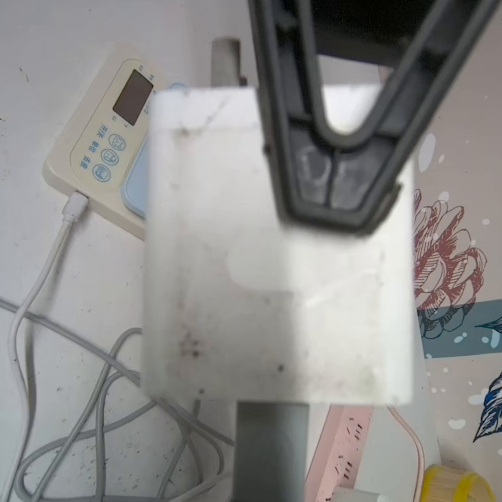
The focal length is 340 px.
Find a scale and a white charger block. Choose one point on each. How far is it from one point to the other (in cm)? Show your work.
Scale: at (94, 163), depth ≈ 24.8 cm
White charger block: at (281, 315), depth ≈ 6.3 cm
Gap in the image plane ≈ 15.6 cm
Depth gap = 24.8 - 6.3 = 18.5 cm
Distance = √(gap in the image plane² + depth gap²) = √(15.6² + 18.5²) = 24.2 cm
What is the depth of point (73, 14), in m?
0.275
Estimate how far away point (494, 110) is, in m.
0.574
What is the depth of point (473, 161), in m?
0.598
